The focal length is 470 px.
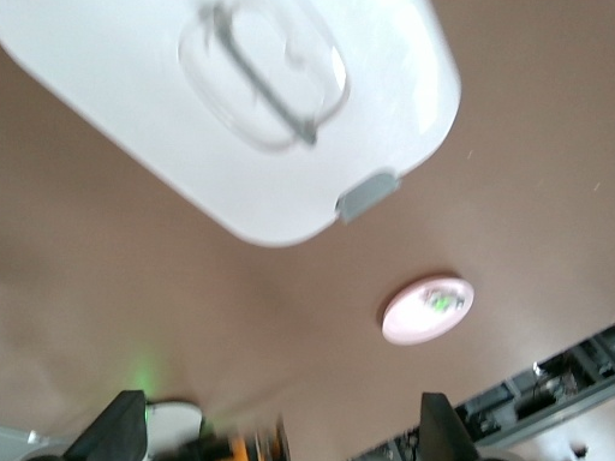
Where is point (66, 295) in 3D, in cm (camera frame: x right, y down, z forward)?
(-32.6, 8.9, 62.9)

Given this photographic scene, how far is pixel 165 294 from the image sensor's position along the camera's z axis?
676 mm

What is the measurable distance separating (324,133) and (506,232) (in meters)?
0.528

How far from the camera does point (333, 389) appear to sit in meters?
1.005

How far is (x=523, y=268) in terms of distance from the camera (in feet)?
2.865

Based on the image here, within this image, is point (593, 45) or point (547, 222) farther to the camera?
point (547, 222)

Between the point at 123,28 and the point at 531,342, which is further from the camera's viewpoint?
the point at 531,342

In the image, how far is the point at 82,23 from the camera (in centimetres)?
28.2

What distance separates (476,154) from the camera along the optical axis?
64.3cm

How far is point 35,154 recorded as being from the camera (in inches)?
19.12

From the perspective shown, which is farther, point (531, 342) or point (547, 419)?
point (547, 419)

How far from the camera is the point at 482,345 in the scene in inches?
41.04

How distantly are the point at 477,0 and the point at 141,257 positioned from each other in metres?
0.504

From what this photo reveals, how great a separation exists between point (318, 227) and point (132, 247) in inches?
11.29

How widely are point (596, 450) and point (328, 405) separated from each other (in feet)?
5.782

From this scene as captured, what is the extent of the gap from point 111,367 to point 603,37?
0.850 meters

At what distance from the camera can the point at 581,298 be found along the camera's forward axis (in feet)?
3.341

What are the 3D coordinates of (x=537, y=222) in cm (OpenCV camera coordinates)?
(39.3, -1.3, 78.7)

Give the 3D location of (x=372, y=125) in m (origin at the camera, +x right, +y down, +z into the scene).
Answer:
(0.053, -0.085, 0.381)

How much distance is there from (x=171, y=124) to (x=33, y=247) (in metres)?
0.338

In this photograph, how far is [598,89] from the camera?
62.1 cm

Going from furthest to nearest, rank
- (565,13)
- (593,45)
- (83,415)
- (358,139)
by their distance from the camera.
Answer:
(83,415), (593,45), (565,13), (358,139)

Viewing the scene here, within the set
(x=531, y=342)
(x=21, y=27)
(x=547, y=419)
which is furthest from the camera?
(x=547, y=419)
